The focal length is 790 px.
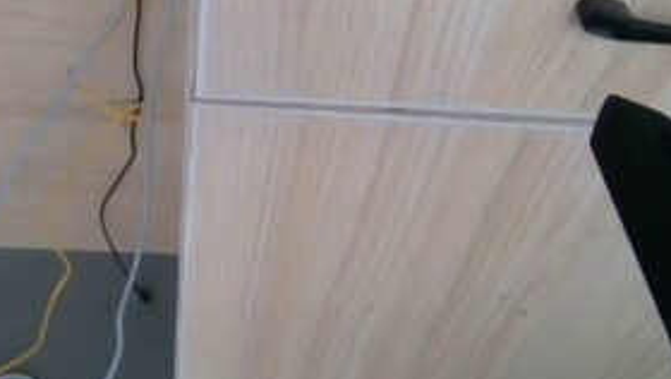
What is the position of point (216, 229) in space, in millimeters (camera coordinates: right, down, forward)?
(-58, 20, 387)

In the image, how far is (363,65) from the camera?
313 mm

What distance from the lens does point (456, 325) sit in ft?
1.508

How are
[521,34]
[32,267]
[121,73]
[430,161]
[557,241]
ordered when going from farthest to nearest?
[32,267] → [121,73] → [557,241] → [430,161] → [521,34]

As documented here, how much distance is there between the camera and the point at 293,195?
37.0 cm

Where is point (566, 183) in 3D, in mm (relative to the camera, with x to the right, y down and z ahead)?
(103, -2, 373)

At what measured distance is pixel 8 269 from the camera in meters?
1.059

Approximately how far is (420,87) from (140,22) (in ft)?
1.842

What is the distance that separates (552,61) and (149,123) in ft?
2.214

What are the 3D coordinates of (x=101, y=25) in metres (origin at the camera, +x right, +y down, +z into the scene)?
(-0.247, -0.173, 0.821)

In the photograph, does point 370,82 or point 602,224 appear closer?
point 370,82

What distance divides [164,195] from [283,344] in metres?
0.592

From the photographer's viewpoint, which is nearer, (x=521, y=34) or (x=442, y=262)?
(x=521, y=34)

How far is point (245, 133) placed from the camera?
1.107 feet

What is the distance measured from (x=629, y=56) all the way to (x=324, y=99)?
4.60 inches

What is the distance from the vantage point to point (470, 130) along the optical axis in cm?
34.4

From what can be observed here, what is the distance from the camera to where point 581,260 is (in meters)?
0.418

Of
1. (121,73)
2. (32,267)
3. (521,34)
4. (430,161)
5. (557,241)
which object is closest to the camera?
(521,34)

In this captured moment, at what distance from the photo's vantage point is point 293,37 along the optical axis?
11.81 inches

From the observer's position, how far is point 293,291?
0.430 meters

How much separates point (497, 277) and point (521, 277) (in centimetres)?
1.2

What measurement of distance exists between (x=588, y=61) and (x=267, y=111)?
4.97 inches

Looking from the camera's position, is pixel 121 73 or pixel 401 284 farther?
pixel 121 73
